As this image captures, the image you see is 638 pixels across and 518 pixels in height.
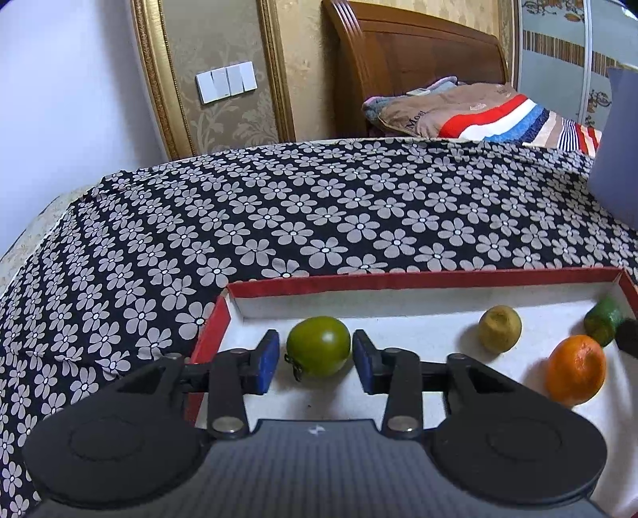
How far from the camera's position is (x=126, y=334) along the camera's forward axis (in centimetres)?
20.7

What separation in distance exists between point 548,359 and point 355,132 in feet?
3.389

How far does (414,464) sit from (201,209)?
0.344 meters

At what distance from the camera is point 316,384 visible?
164mm

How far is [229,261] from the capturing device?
0.257 meters

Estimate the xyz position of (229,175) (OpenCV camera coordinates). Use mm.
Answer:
(-116, -122, 382)

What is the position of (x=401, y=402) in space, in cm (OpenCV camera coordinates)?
(2.2, 3.5, 6.8)

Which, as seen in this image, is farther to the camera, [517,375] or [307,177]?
[307,177]

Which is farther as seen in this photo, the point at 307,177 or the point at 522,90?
the point at 522,90

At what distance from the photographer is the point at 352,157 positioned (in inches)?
15.58

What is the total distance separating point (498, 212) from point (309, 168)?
0.239 meters

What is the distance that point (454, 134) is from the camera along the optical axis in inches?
29.43

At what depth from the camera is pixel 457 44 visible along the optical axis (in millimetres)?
1175

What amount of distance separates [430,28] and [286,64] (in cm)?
84.3

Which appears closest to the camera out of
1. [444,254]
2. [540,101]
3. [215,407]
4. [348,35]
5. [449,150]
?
[215,407]

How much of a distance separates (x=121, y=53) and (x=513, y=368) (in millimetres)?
987

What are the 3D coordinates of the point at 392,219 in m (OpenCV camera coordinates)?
(0.074, -0.044, 0.280)

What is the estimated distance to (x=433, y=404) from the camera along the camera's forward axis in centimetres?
14.3

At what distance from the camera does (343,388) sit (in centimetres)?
16.1

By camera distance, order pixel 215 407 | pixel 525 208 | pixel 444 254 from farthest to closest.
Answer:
pixel 525 208
pixel 444 254
pixel 215 407

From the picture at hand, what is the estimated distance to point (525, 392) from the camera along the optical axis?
6.1 centimetres

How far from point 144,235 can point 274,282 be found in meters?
0.231

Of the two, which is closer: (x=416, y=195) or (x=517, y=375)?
(x=517, y=375)
